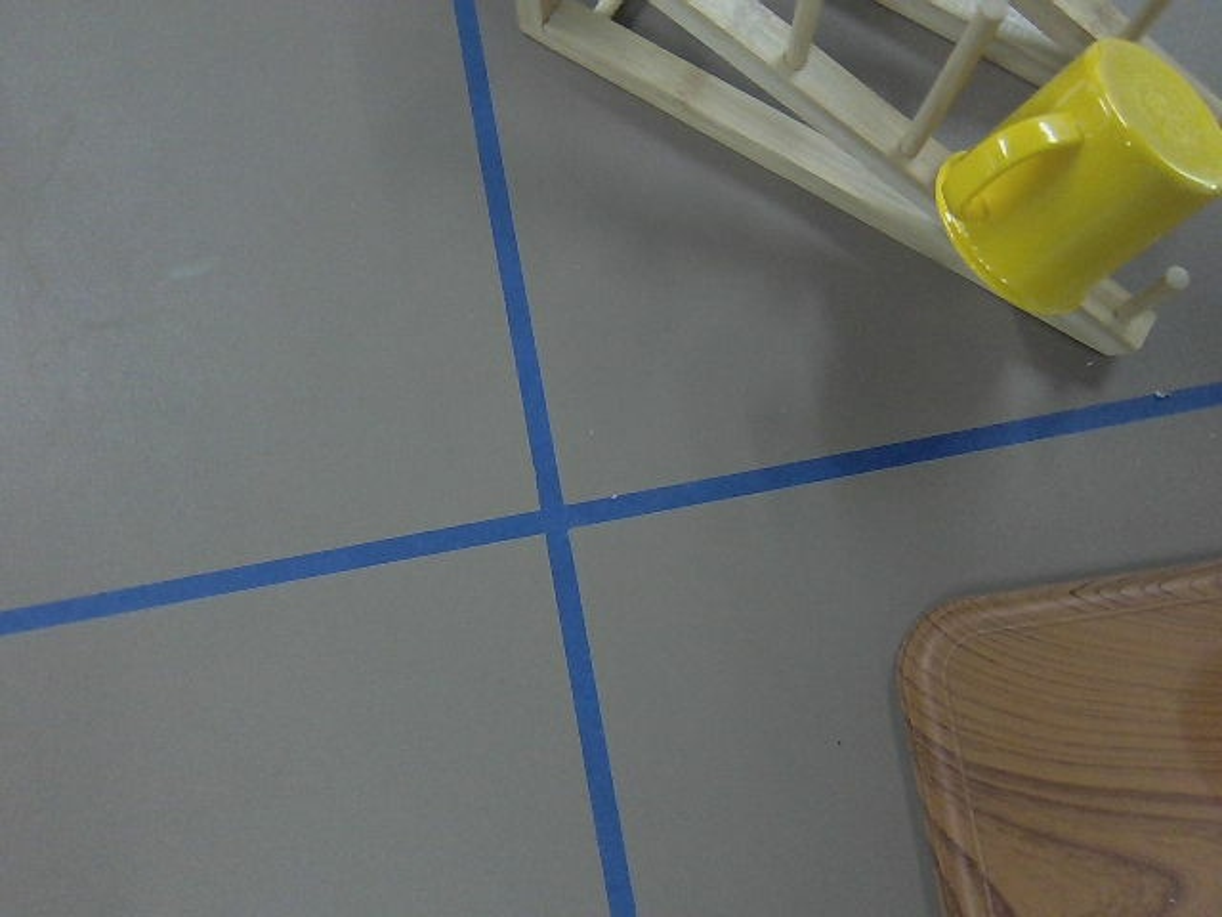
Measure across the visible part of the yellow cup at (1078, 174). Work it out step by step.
True span ≈ 6.5 cm
Edges: (1024, 104), (1139, 251)
Span in the image = √((1139 - 1024)² + (251 - 104)²) = 187 px
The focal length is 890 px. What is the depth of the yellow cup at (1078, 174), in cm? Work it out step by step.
Depth = focal length × true span / span in the image = 890 × 6.5 / 187 = 30.9 cm
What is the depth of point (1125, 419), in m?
0.378
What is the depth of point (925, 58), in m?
0.412
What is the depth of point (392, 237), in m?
0.400
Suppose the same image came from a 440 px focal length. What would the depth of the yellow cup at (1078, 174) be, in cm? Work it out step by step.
Depth = focal length × true span / span in the image = 440 × 6.5 / 187 = 15.3 cm
